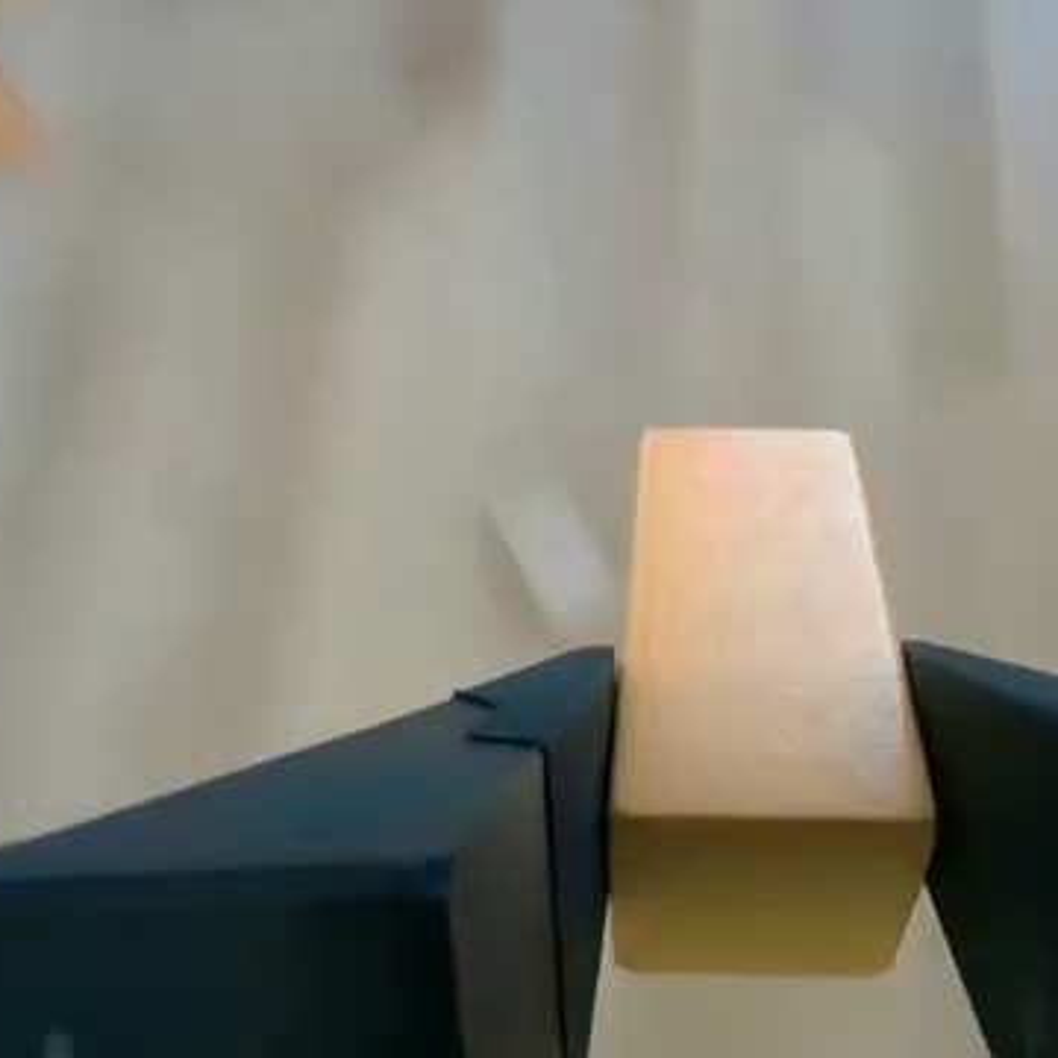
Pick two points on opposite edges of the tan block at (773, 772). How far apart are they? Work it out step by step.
True size: about 7.1 cm
Edge pixels: (769, 970), (782, 433)
Size in pixels = sqrt((782 - 769)^2 + (970 - 433)^2) = 537 px
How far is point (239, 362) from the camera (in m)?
0.392
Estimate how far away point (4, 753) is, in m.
0.339
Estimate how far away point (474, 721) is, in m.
0.072
